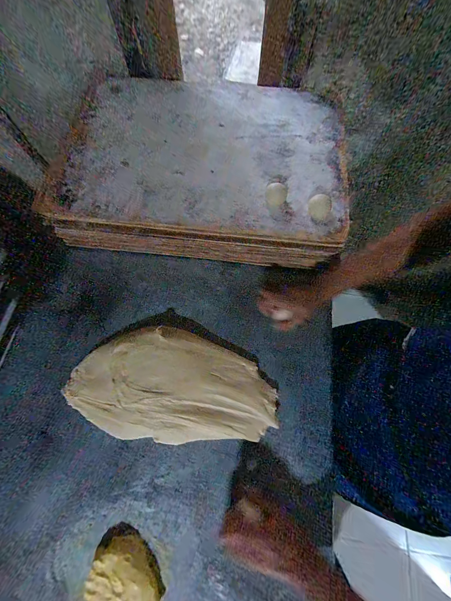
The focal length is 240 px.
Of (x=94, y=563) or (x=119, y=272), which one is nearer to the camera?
(x=94, y=563)

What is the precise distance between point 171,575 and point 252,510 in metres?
0.150

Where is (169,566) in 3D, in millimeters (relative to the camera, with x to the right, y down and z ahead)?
(-85, 401, 361)

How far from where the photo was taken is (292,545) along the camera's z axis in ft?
1.119

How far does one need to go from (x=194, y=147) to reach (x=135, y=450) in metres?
0.615

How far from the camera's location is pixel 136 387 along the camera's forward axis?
415mm

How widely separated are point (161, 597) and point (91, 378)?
33.7cm

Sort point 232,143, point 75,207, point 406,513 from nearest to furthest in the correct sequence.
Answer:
point 406,513 → point 75,207 → point 232,143

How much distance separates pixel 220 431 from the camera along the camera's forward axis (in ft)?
1.307

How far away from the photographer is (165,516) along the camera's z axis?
38.5 cm

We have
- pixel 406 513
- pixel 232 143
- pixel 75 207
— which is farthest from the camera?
pixel 232 143

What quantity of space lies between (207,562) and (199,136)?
78.4 cm

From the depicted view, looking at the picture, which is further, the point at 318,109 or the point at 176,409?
the point at 318,109

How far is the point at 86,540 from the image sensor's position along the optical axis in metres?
0.381

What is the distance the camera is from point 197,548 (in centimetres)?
36.9

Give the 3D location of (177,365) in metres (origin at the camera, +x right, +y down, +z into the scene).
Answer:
(-0.085, 0.116, 0.426)

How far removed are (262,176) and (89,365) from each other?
20.02 inches

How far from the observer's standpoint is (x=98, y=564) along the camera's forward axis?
1.147ft

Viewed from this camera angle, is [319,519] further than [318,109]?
No

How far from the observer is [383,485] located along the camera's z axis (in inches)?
14.57

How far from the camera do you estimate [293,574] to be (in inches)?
12.61

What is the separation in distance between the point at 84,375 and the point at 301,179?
0.571 m

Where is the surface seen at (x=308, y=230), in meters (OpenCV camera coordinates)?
(0.156, -0.132, 0.451)
